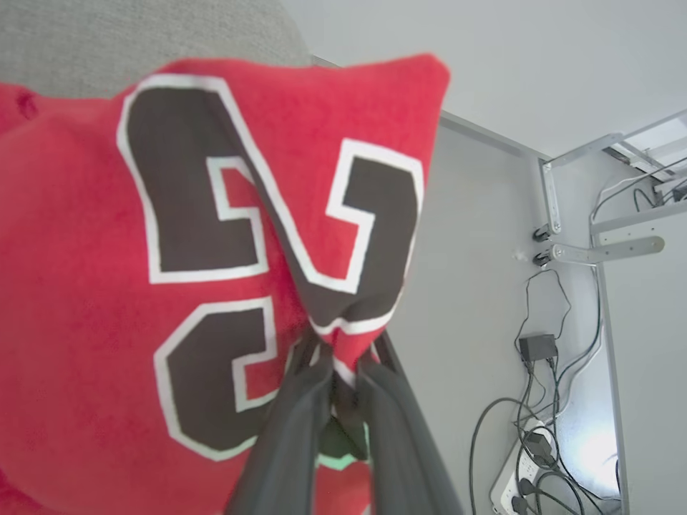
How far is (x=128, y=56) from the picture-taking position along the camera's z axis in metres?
0.21

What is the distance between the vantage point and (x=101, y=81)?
0.20 meters

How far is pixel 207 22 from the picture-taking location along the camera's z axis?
0.852 ft

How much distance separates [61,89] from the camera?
18.2 centimetres

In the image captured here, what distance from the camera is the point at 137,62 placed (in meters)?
0.21

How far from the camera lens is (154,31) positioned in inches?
8.87

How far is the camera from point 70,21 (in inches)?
7.62
